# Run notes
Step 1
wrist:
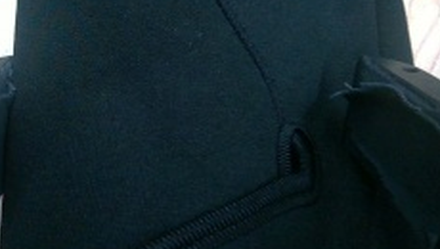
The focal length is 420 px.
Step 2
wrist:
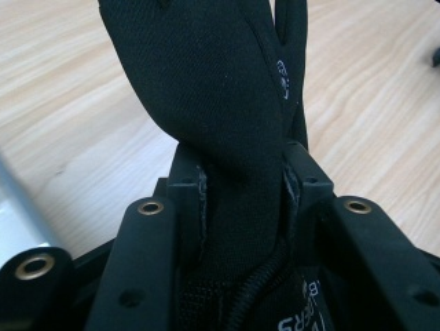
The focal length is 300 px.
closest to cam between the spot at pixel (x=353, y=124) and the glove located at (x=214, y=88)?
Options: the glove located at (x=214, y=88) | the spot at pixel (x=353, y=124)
the glove located at (x=214, y=88)

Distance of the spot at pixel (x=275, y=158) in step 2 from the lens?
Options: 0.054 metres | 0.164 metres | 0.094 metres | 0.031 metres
0.094 metres

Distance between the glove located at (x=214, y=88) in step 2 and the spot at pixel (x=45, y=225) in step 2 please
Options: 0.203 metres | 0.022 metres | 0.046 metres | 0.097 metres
0.203 metres

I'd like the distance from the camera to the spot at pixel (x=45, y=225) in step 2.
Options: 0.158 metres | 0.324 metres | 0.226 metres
0.226 metres

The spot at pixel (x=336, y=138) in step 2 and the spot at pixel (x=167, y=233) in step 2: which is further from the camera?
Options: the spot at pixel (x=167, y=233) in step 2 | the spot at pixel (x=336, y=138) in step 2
the spot at pixel (x=336, y=138) in step 2

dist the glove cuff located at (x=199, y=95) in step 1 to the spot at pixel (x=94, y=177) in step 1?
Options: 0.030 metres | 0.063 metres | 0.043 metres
0.030 metres

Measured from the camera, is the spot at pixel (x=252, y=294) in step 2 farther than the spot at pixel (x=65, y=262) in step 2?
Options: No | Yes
Yes

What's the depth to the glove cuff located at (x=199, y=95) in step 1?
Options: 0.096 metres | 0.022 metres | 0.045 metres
0.096 metres

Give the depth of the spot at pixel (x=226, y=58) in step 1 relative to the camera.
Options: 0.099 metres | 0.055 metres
0.099 metres

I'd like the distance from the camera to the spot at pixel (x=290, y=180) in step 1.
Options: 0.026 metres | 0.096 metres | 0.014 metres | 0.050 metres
0.096 metres

